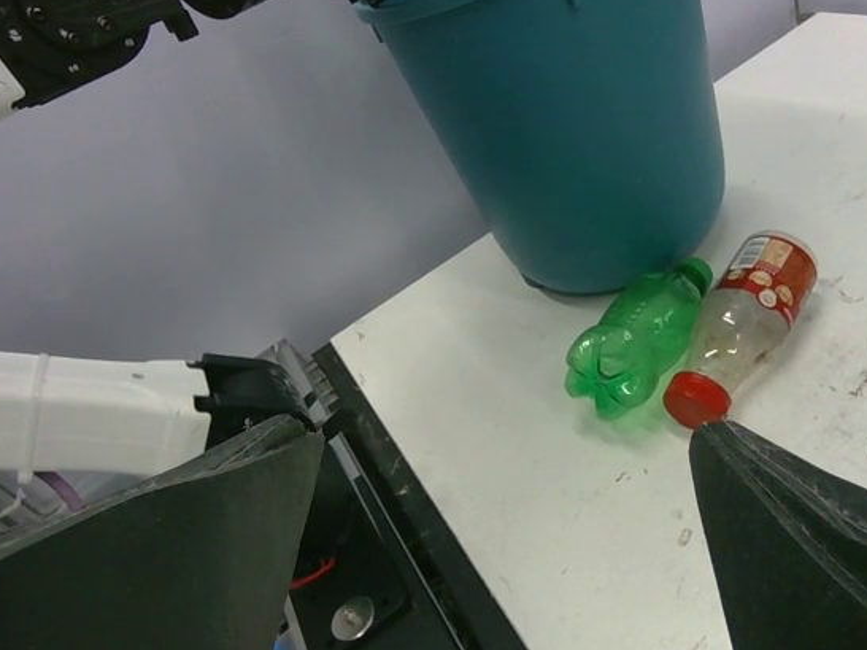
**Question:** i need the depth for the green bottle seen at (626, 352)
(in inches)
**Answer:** Roughly 17.3 in

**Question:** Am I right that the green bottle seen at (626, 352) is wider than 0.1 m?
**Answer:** No

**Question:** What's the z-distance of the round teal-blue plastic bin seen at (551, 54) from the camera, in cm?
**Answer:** Roughly 41.2 cm

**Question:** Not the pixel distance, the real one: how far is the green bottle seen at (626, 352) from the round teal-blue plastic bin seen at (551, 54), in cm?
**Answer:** Roughly 18.7 cm

